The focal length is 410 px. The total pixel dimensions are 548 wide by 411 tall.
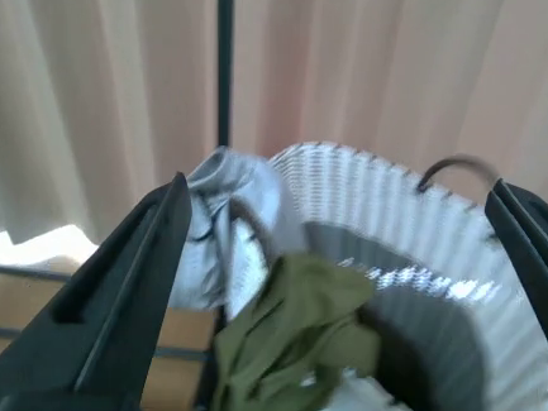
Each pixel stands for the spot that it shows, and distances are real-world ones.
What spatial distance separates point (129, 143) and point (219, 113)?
207mm

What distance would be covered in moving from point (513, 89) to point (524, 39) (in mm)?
104

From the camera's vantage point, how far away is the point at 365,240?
0.712 m

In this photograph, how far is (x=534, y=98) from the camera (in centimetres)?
83.0

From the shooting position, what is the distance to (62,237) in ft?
3.369

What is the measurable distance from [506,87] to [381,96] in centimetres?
26.9

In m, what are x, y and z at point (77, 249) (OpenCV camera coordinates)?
(-0.458, 0.105, 1.006)

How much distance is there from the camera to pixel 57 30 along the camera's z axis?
0.741m

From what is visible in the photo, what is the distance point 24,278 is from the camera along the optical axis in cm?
93.3

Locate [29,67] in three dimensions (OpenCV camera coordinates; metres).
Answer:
(-0.446, -0.254, 0.794)

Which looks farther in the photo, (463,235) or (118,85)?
(118,85)

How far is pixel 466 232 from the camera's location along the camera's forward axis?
1.770 ft

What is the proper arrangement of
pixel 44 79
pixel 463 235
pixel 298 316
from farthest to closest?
1. pixel 44 79
2. pixel 463 235
3. pixel 298 316

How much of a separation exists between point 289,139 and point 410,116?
0.267 meters

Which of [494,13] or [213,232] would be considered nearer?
[213,232]

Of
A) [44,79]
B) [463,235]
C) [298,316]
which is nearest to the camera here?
[298,316]

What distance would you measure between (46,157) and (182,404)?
0.584m

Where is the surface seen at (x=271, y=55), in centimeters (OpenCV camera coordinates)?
(-0.2, -28.3, 77.6)

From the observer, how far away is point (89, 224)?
102.3 cm

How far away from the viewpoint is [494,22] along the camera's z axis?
0.731 m

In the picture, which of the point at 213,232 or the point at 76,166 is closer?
the point at 213,232

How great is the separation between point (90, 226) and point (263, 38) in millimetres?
616

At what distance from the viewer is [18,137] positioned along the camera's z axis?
0.871m
